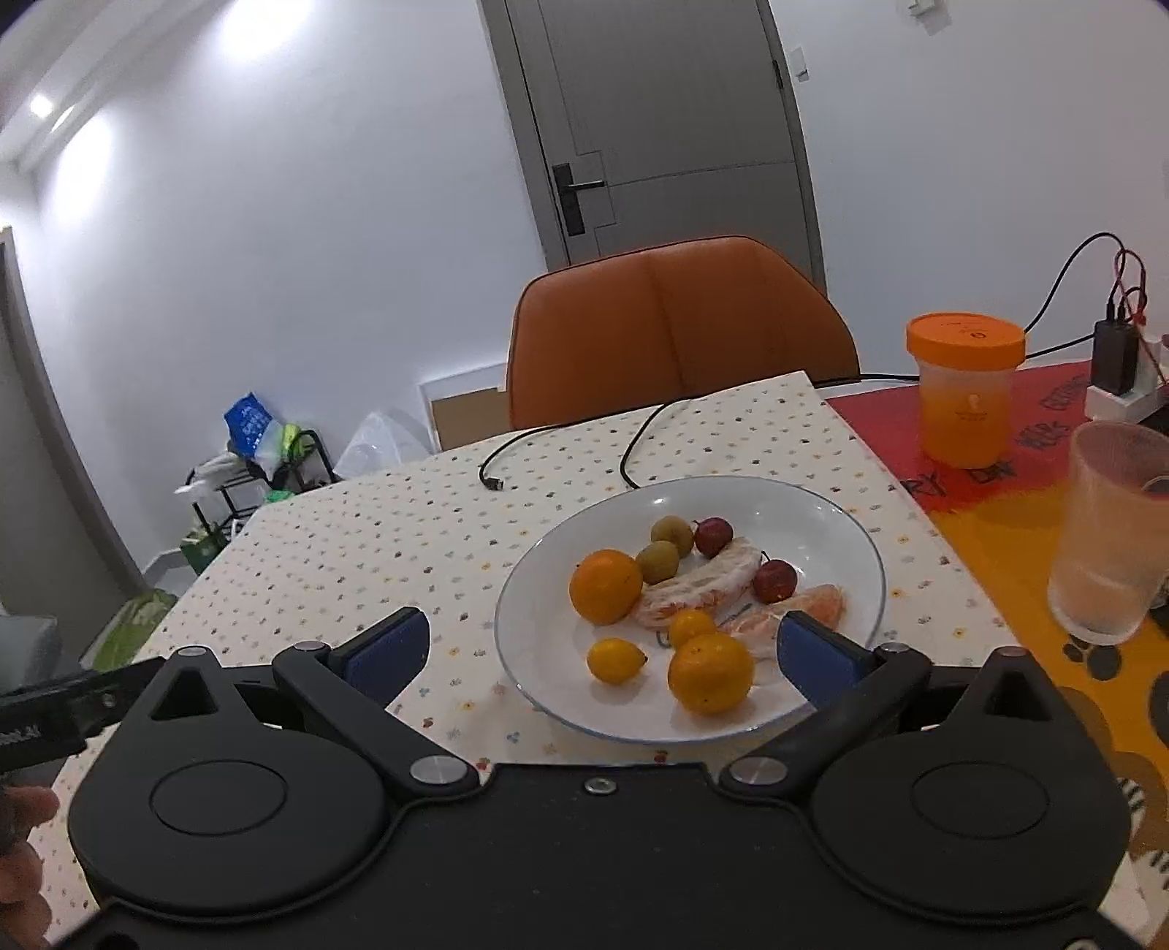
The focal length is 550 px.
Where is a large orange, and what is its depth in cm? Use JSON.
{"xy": [606, 582], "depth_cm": 29.7}
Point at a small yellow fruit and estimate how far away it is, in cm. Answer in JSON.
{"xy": [614, 661], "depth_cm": 26.3}
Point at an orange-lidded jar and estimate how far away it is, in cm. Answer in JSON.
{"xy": [968, 354], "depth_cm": 31.7}
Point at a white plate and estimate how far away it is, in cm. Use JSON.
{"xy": [541, 638], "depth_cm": 29.2}
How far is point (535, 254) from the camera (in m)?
1.609
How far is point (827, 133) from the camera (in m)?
1.225
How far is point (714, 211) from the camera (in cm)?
153.3
